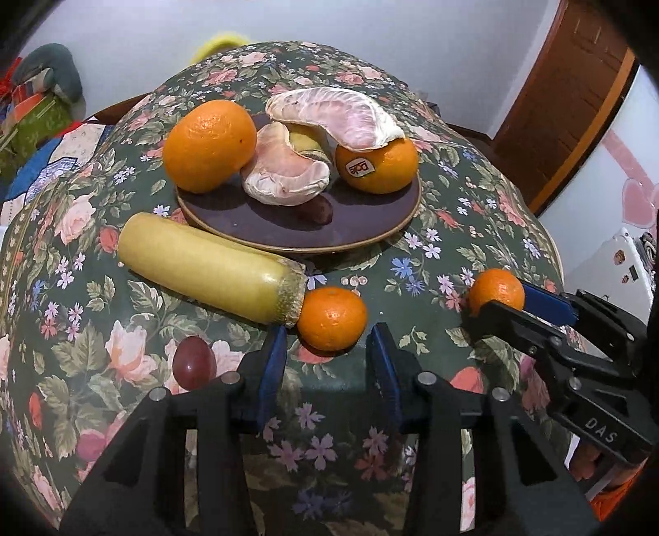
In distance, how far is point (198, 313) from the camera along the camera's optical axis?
12.2 cm

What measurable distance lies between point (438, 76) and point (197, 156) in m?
1.845

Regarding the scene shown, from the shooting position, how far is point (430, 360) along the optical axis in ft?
0.410

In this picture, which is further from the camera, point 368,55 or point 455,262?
point 368,55

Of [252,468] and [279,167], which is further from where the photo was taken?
[279,167]

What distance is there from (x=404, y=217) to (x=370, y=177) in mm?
36

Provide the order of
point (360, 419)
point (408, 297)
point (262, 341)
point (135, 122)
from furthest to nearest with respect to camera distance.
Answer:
point (135, 122) > point (408, 297) > point (262, 341) > point (360, 419)

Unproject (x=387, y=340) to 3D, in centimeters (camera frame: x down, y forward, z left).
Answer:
(3.1, 10.1, -2.4)

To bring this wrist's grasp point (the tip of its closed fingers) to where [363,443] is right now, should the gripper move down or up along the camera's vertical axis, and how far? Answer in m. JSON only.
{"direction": "down", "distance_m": 0.045}

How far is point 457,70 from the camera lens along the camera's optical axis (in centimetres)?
119.4

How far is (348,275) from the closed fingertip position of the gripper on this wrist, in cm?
3.7

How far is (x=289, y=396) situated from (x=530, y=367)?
0.532 feet

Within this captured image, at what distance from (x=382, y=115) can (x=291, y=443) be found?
0.194 meters

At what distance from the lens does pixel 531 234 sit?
242mm

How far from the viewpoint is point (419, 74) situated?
1221 millimetres

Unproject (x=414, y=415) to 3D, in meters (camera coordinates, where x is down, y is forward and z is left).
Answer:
(0.044, 0.062, -0.025)

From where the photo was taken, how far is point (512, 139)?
148.7 cm

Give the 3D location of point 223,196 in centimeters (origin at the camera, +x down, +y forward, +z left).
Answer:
(-4.9, 16.2, 7.5)

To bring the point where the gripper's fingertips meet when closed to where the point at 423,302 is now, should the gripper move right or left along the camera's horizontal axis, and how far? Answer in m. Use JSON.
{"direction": "right", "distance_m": 0.057}

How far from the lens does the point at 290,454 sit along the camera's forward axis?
0.087 meters

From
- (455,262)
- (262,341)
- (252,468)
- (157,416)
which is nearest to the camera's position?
(157,416)

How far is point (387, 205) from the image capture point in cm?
18.0

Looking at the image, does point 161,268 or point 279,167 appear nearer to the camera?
point 161,268

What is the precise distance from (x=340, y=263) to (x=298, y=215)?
4.3cm

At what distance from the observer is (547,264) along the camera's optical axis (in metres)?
0.219

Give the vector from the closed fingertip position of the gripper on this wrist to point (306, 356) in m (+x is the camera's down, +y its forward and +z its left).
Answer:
(0.010, -0.011, 0.012)
